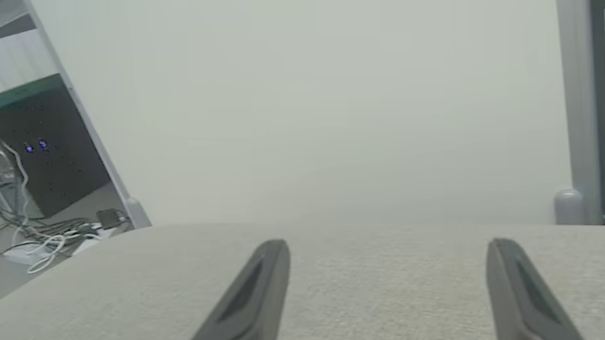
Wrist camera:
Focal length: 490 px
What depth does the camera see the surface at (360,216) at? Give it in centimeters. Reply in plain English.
The surface at (360,216) sits about 86.2 centimeters away.
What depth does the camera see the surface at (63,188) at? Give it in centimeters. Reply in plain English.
The surface at (63,188) sits about 203.6 centimeters away.
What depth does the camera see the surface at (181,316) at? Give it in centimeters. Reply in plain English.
The surface at (181,316) sits about 38.0 centimeters away.
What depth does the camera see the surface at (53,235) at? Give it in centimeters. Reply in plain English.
The surface at (53,235) sits about 185.7 centimeters away.
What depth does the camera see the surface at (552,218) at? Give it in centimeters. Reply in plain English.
The surface at (552,218) sits about 66.0 centimeters away.
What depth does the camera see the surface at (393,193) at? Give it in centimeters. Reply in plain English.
The surface at (393,193) sits about 80.1 centimeters away.
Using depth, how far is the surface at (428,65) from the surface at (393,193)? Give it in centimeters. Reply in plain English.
The distance is about 22.5 centimeters.
